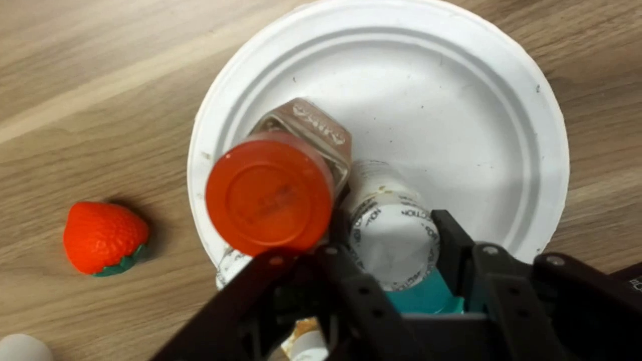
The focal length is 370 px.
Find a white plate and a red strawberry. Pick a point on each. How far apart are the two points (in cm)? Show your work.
White plate: pixel (541, 130), depth ≈ 19.6 cm
Red strawberry: pixel (103, 235), depth ≈ 21.3 cm
Offset in the image plane ≈ 25.0 cm
Depth offset = 21.3 − 19.6 = 1.7 cm
Straight-line distance = √(offset in the image plane² + depth offset²) = √(25.0² + 1.7²) = 25.1 cm
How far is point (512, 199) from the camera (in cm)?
22.7
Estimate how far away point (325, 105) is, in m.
0.216
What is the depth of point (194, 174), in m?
0.215
